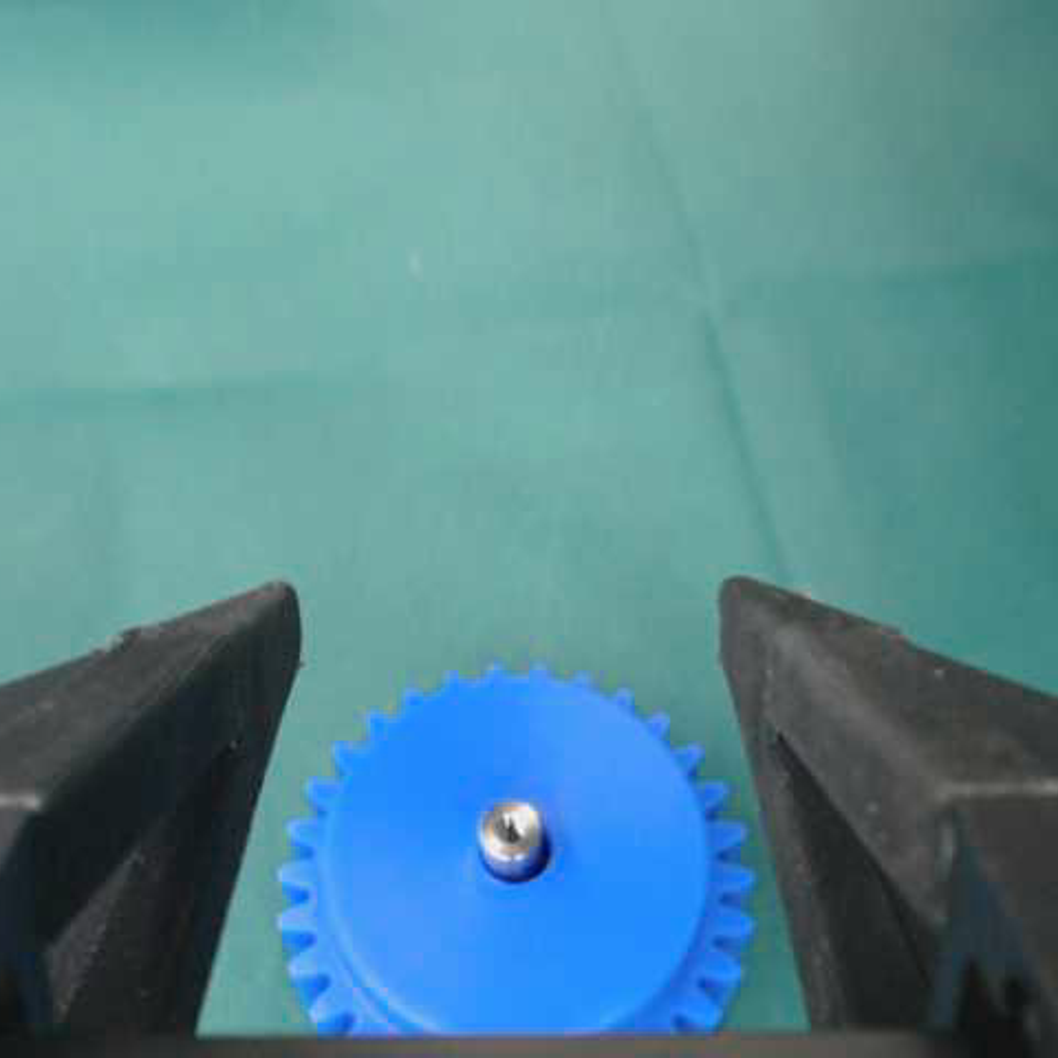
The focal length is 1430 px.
width of the shaft near (512, 834) (m): 0.012
the gear near (706, 929) camera range (m): 0.246
